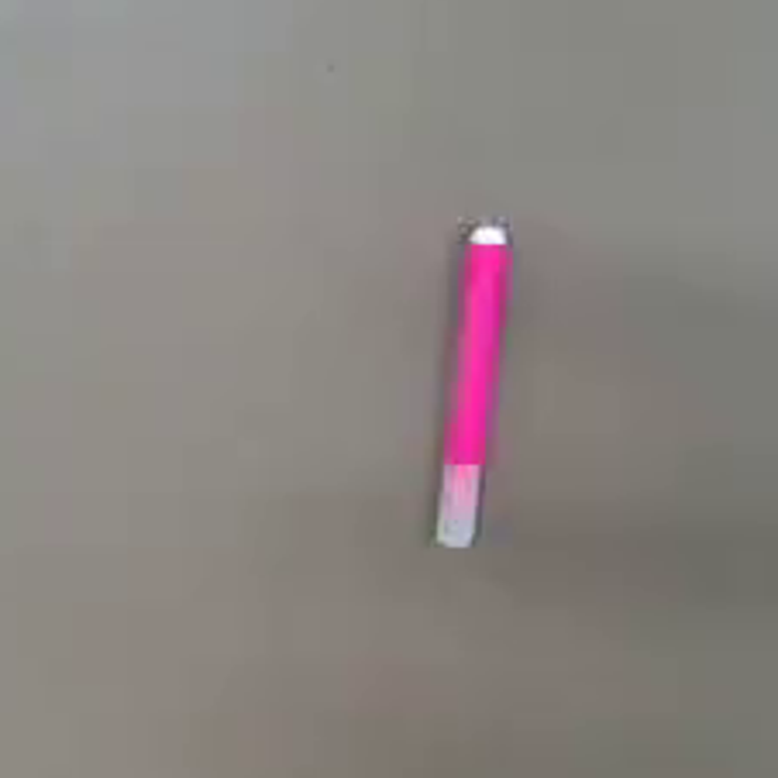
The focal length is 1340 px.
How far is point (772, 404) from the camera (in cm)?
55.4
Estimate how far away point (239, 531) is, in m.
0.574
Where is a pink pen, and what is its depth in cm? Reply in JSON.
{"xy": [473, 387], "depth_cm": 54.5}
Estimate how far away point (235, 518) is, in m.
0.572
